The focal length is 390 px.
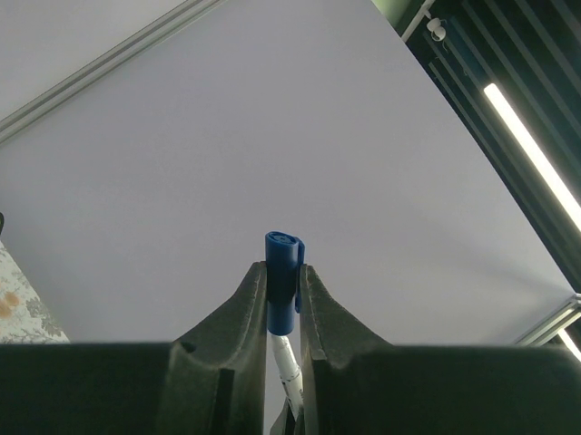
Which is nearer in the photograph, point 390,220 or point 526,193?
point 390,220

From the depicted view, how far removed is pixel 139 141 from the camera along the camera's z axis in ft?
2.795

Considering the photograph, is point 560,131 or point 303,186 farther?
point 560,131

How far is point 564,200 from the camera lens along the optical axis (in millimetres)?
2565

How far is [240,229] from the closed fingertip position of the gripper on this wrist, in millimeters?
714

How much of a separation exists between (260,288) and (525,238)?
0.946 meters

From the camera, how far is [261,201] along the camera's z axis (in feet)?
2.820

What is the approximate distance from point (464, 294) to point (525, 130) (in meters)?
2.105

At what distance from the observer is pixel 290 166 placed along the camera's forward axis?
2.840ft

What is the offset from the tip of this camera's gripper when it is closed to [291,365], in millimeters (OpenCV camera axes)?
(2, 44, 18)

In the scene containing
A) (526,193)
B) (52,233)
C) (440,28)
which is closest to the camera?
(52,233)

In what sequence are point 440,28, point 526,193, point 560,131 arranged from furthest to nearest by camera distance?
point 526,193, point 440,28, point 560,131

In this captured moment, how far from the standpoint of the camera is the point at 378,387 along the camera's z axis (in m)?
0.035

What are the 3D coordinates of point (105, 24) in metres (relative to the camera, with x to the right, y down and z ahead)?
(-0.365, -0.381, 0.768)

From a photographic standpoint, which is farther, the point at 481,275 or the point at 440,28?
the point at 440,28

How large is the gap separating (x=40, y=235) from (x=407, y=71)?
884mm

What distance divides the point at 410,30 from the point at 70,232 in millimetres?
2548

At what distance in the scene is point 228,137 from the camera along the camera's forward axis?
2.827 ft

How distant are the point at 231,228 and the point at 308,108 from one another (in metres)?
0.317

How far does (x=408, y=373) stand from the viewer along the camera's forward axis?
0.105 ft

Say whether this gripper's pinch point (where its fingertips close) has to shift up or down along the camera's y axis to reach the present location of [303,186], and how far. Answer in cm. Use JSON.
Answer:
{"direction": "up", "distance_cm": 8.9}

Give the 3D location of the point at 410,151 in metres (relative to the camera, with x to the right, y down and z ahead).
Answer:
(0.271, -0.148, 0.879)

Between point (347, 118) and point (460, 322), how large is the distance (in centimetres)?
52.5

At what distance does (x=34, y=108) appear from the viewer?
0.826m

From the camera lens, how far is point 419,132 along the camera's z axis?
0.881 m

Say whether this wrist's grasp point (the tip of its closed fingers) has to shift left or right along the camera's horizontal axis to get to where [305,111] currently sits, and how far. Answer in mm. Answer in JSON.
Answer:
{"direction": "right", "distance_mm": 35}

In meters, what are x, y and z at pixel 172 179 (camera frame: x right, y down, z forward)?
(-0.259, -0.082, 0.852)
